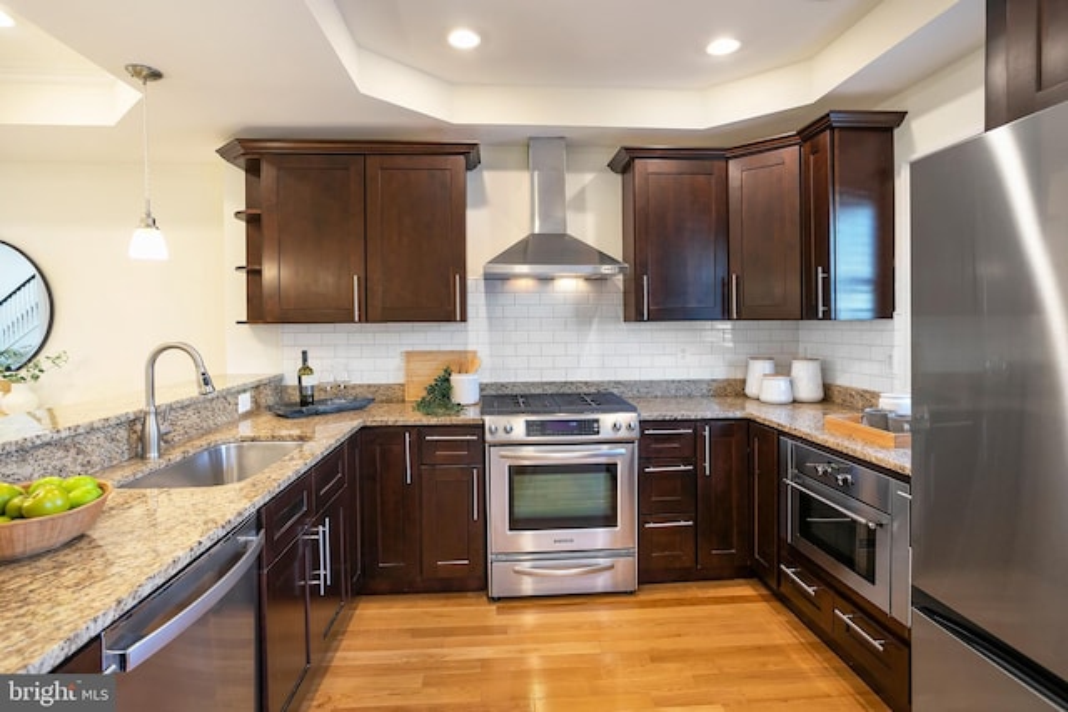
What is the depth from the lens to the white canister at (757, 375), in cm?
356.2
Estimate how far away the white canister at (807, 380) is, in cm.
341.4
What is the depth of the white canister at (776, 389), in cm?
338.7
